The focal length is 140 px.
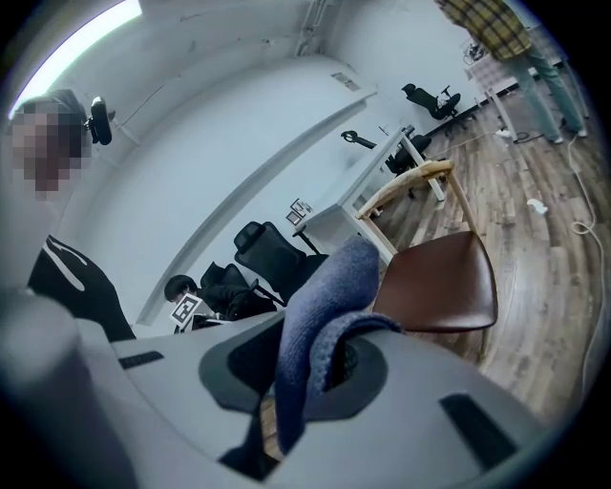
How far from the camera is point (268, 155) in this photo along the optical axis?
1467 millimetres

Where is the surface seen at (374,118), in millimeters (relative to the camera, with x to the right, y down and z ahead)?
(1434, -2356, 2010)

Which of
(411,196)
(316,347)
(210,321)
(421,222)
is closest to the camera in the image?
(316,347)

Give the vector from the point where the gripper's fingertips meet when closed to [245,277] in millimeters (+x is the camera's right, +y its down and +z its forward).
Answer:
(-525, 280, 1306)

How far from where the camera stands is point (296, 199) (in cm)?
165.2

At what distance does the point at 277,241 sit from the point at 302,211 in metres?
0.484

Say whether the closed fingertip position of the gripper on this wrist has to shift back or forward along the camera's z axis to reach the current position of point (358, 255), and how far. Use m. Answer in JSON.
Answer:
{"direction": "back", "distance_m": 0.033}

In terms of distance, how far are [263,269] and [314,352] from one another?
136.4cm

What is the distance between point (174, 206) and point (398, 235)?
2.314 metres

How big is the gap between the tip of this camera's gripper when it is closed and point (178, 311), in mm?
265

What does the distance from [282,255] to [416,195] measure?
170.0 centimetres

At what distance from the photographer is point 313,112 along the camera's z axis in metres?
1.601

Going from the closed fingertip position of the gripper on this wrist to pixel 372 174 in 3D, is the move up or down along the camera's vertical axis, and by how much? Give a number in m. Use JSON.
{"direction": "up", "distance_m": 0.456}

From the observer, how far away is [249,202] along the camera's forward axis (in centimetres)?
152.7

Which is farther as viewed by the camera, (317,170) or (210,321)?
(317,170)

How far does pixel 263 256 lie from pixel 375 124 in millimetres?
2960

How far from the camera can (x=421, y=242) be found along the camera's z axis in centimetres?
94.5

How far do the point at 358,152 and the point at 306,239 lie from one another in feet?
5.496

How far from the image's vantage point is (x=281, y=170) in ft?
5.290

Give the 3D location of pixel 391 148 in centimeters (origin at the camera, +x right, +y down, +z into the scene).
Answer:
(64.9, -66.6, 78.9)

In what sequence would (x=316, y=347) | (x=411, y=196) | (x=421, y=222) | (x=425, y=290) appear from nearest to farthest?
(x=316, y=347) < (x=425, y=290) < (x=421, y=222) < (x=411, y=196)

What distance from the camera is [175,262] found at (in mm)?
1294

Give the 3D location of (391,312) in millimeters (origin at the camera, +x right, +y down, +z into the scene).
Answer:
(309, 224, 402)

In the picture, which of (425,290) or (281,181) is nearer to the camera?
(425,290)

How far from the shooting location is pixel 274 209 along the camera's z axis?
5.227ft

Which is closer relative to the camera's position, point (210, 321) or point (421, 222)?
point (210, 321)

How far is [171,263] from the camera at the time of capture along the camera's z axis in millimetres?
1233
